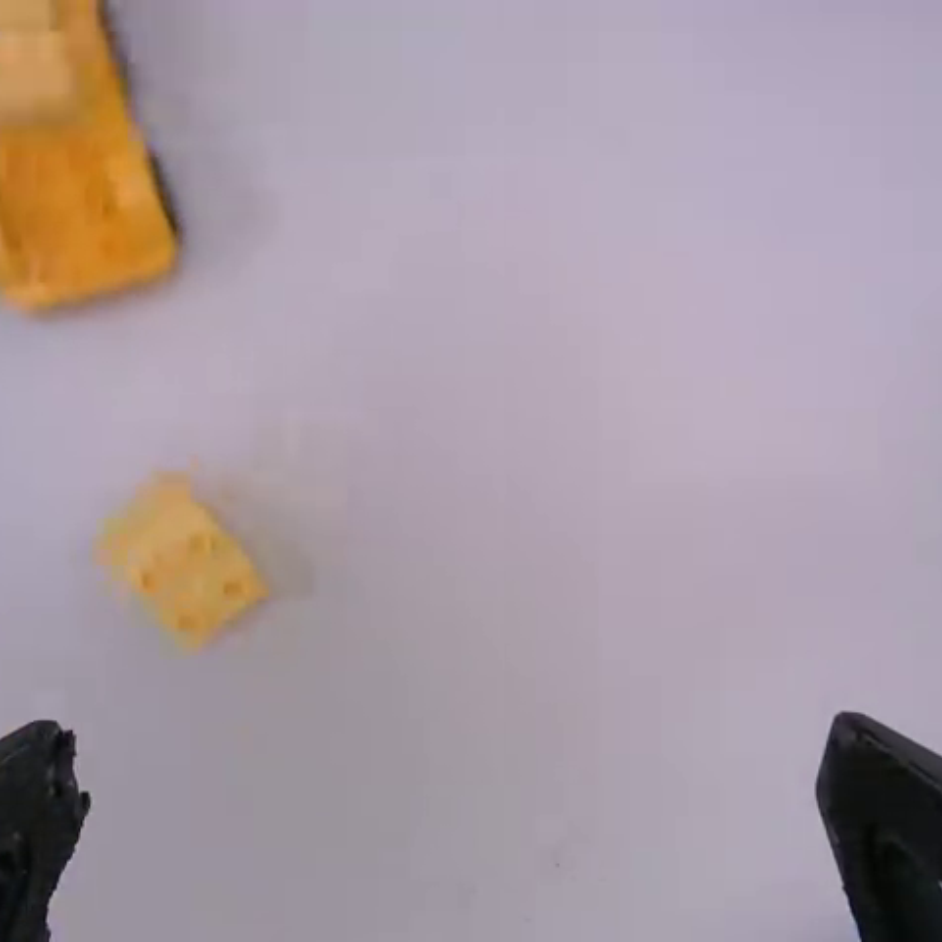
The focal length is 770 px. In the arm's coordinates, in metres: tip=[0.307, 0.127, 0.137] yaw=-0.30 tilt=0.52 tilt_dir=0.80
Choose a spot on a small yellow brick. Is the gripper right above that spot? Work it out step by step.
Small yellow brick: at (163, 548)
Going straight down, the gripper lands at: (323, 589)
Gap right in the picture ~ -0.048 m
Gap up in the picture ~ 0.017 m
Picture right, in the arm's axes = (cos(yaw), sin(yaw)) = (cos(-0.30), sin(-0.30)) = (0.955, -0.296)
Picture up, in the arm's axes = (-sin(yaw), cos(yaw)) = (0.296, 0.955)
Move = gap right * picture right + gap up * picture up = -0.048 * (0.955, -0.296) + 0.017 * (0.296, 0.955) = (-0.041, 0.030) m
New position = tip + move = (0.307, 0.127) + (-0.041, 0.030) = (0.266, 0.157) m
Distance to move = sqrt((-0.041)**2 + 0.030**2) = 0.051 m
Lined up (within 0.02 m)? 0.051 >= 0.02, so no
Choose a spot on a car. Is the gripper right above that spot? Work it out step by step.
Car: at (55, 207)
Going straight down, the gripper lands at: (323, 589)
Gap right in the picture ~ -0.077 m
Gap up in the picture ~ 0.116 m
Picture right, in the arm's axes = (cos(yaw), sin(yaw)) = (cos(-0.30), sin(-0.30)) = (0.955, -0.296)
Picture up, in the arm's axes = (-sin(yaw), cos(yaw)) = (0.296, 0.955)
Move = gap right * picture right + gap up * picture up = -0.077 * (0.955, -0.296) + 0.116 * (0.296, 0.955) = (-0.039, 0.134) m
New position = tip + move = (0.307, 0.127) + (-0.039, 0.134) = (0.268, 0.261) m
Distance to move = sqrt((-0.039)**2 + 0.134**2) = 0.140 m
Lined up (within 0.02 m)? 0.140 >= 0.02, so no
